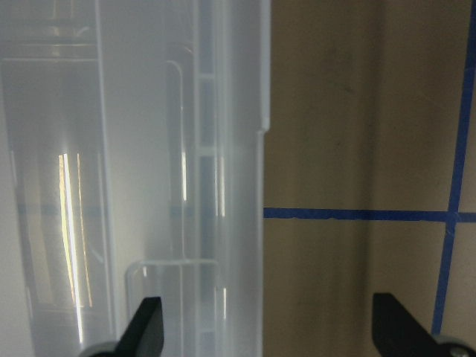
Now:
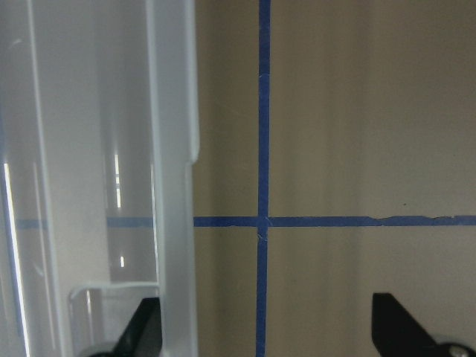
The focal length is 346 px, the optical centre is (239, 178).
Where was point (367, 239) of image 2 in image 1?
out of view
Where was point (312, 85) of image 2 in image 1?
out of view
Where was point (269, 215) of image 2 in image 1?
[459, 210]
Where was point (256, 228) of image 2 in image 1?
[444, 223]
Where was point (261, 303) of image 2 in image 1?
[440, 299]
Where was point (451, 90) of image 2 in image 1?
out of view
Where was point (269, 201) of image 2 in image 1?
[461, 197]
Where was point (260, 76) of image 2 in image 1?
[466, 70]
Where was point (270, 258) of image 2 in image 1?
[455, 253]
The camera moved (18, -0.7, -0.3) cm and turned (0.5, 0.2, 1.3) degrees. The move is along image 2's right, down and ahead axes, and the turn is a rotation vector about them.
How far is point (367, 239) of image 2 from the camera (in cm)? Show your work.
In image 1: out of view, so can't triangulate
Estimated depth ~ 33.8 cm
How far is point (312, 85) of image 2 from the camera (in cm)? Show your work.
In image 1: out of view, so can't triangulate
Estimated depth ~ 31.3 cm
